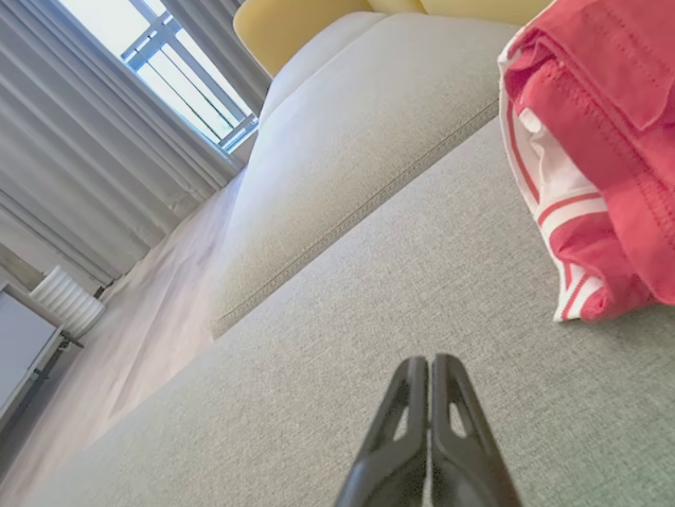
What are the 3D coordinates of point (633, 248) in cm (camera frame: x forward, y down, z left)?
(14.9, -0.2, -9.0)

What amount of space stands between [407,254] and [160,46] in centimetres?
382.9

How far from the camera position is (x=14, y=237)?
3.60 meters

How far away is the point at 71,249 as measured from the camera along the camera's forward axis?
13.049 ft

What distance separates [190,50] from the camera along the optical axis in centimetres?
373.4

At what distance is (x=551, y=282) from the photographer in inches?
8.02

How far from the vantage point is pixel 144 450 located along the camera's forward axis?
1.180 ft

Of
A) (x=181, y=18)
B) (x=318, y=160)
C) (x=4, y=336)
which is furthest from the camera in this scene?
(x=181, y=18)

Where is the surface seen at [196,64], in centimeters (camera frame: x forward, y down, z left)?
(377.1, -120.9, 88.8)

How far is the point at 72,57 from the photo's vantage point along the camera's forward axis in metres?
3.57

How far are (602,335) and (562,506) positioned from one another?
6.2 centimetres

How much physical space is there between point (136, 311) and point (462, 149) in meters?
2.68

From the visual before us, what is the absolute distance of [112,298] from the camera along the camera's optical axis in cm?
358.6

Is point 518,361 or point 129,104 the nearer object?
point 518,361

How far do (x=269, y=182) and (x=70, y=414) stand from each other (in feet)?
6.16

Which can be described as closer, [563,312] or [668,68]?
[668,68]

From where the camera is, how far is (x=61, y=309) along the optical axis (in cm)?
327.0

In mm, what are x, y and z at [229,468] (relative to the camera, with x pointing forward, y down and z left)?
(263, 108, 55)

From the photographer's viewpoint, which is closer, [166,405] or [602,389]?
[602,389]

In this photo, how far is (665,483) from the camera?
0.12 m

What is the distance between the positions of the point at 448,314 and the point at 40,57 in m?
3.96

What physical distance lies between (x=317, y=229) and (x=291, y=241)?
0.116 ft

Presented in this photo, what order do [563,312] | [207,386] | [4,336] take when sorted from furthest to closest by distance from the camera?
[4,336], [207,386], [563,312]
